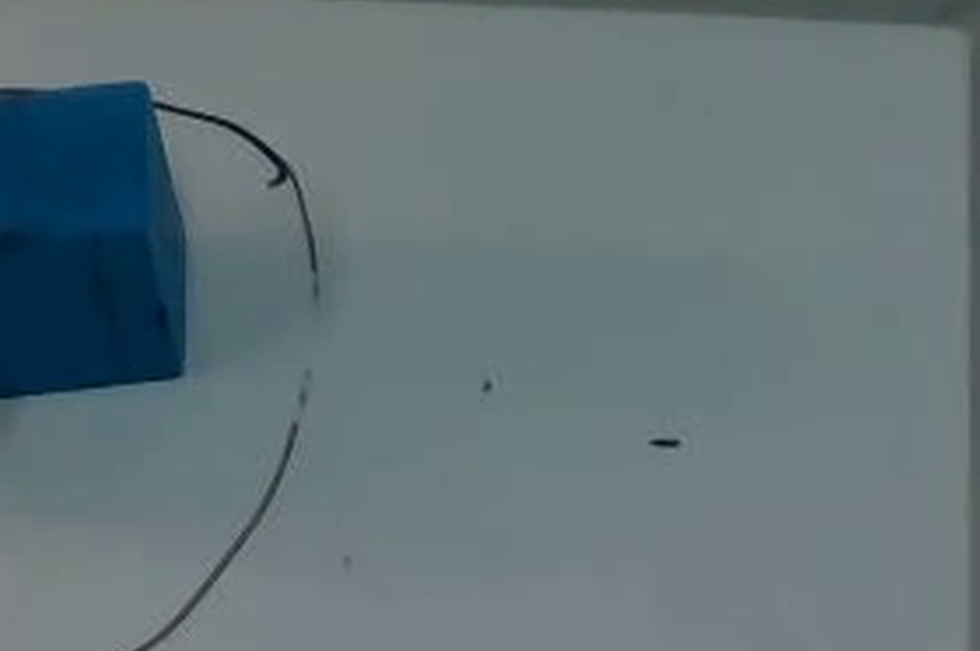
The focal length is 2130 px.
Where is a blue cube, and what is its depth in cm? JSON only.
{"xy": [50, 204], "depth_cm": 45.7}
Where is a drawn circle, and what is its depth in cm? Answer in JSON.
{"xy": [229, 544], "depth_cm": 46.8}
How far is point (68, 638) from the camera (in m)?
0.45
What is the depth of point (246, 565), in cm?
46.4
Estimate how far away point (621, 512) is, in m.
0.47
